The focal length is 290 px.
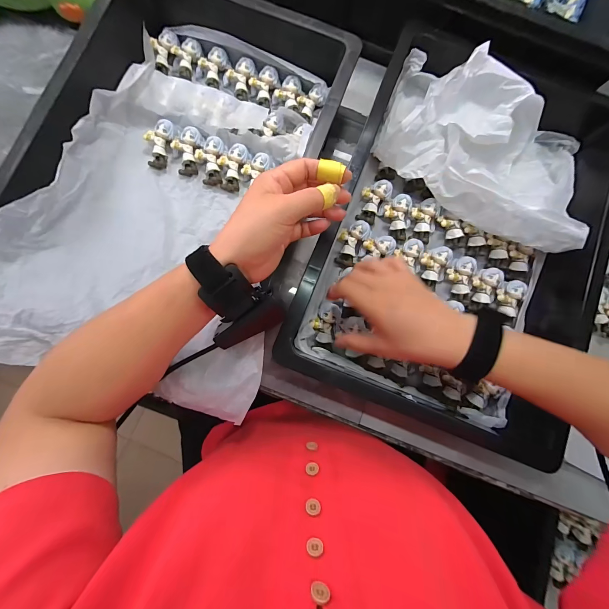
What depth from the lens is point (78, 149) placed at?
323 millimetres

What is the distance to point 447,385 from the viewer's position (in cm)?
37.1

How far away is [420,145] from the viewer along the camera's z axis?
36.3 cm

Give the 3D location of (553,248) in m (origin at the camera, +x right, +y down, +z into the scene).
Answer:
(0.295, -0.068, 0.344)

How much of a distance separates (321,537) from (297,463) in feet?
0.191

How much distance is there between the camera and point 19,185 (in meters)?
0.299

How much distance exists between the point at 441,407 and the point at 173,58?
0.598 meters

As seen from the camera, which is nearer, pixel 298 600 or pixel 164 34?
pixel 298 600

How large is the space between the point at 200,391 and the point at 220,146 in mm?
304

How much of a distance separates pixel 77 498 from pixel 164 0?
1.794 feet

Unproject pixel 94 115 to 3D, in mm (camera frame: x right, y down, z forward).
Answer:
(-252, -226, 326)

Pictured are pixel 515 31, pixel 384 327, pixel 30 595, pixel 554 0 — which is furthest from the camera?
pixel 554 0

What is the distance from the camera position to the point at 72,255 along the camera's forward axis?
12.83 inches

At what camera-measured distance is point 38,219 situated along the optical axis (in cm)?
30.6

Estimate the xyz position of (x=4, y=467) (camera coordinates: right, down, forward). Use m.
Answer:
(-0.217, 0.117, 0.206)

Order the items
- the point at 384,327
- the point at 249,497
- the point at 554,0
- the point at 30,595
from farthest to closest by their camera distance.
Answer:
the point at 554,0 → the point at 384,327 → the point at 249,497 → the point at 30,595

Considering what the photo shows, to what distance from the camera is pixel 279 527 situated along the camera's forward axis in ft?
0.684

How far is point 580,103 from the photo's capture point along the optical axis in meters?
0.386

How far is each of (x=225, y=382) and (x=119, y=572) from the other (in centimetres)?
13.5

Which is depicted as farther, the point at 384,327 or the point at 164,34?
the point at 164,34

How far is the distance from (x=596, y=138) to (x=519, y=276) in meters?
0.208

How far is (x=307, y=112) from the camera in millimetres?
384

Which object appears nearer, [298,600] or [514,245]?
[298,600]
